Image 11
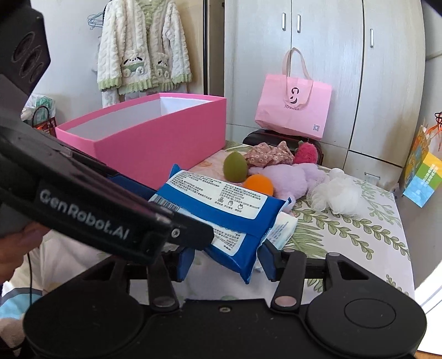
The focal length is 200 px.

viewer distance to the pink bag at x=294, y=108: 0.799 meters
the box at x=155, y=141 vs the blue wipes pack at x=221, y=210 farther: the box
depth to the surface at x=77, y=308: 0.044 meters
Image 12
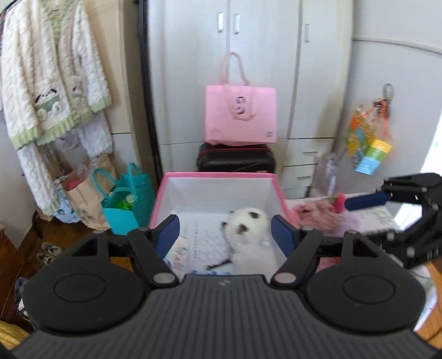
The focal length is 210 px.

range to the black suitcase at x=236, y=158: 0.901 meters
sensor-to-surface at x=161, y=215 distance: 0.326 meters
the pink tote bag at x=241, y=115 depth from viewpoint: 0.876 meters
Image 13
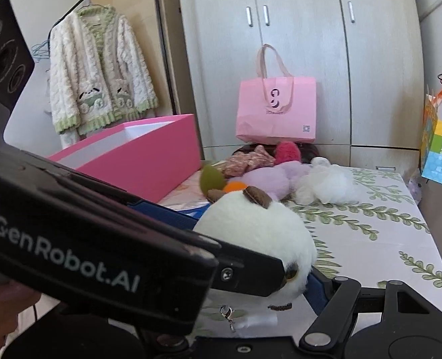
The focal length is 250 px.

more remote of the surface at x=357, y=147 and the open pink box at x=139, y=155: the surface at x=357, y=147
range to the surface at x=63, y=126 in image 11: 0.282 meters
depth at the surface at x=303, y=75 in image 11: 0.800 meters
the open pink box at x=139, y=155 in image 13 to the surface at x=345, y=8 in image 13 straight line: 0.992 meters
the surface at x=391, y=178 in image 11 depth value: 0.827 meters
